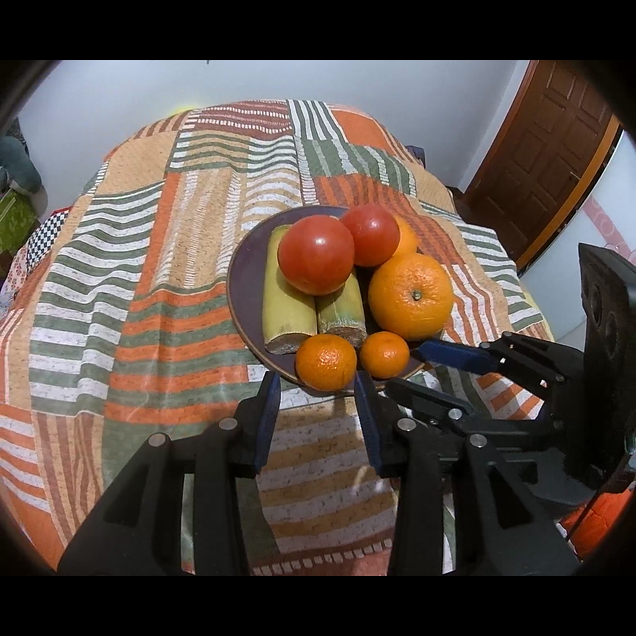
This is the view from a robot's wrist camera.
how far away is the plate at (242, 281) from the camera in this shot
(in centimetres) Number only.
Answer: 18.7
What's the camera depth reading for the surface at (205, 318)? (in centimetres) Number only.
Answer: 18.0
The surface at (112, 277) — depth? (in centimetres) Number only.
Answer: 17.5
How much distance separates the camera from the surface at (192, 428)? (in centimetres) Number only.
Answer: 13.6
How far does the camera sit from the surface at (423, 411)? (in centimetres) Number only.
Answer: 11.5
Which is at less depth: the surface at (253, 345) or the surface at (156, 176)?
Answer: surface at (253, 345)
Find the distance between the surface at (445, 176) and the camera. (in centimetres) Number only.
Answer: 159.5
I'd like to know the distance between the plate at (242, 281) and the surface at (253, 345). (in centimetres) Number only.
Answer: 5.6
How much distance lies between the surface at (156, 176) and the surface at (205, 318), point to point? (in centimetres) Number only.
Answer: 24.1
